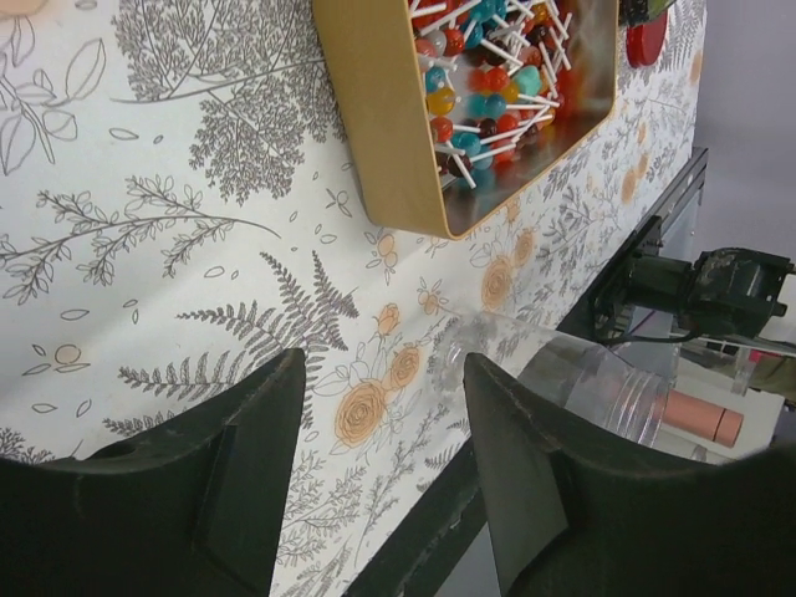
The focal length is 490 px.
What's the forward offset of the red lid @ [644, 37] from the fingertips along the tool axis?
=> 36.9 cm
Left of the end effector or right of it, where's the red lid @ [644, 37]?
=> Right
